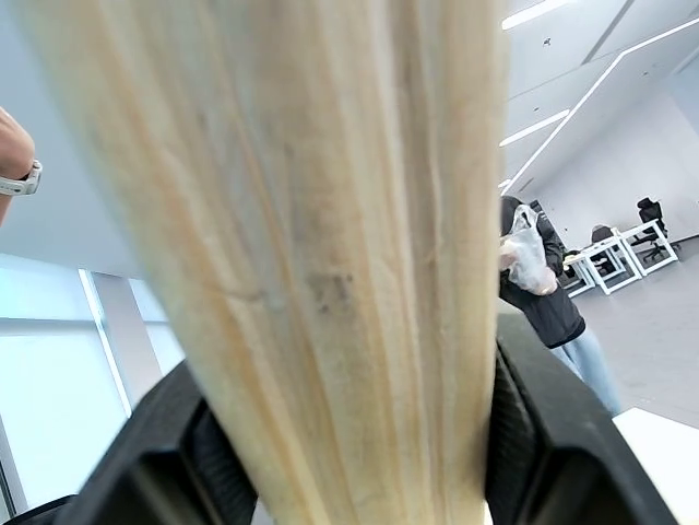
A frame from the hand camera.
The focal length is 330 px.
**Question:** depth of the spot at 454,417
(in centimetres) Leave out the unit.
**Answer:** 6.1

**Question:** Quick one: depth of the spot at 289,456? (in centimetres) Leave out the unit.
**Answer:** 6.2

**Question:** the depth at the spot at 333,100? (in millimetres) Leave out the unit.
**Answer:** 38

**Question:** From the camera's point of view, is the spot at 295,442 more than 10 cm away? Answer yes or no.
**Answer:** No

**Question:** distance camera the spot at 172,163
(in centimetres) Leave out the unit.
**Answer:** 4.0

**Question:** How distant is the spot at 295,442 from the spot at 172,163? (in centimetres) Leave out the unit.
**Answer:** 5.0

